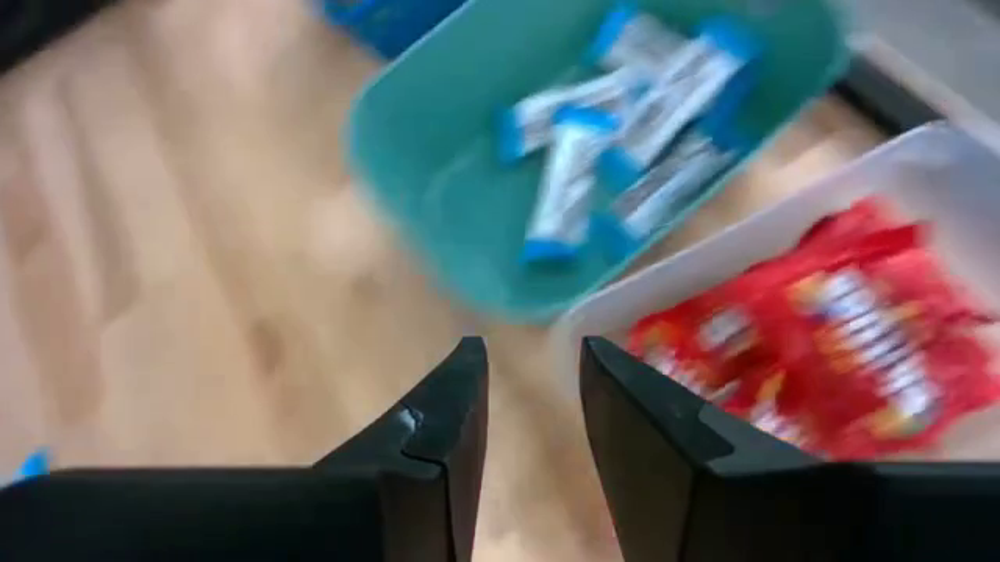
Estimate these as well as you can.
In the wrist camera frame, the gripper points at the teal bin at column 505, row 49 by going up.
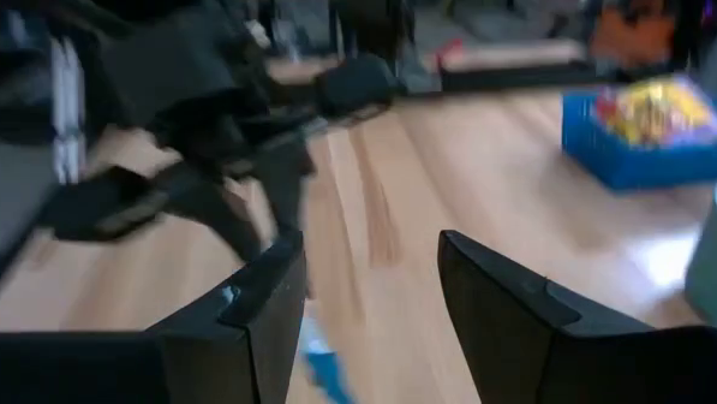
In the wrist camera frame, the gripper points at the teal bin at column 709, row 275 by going down.
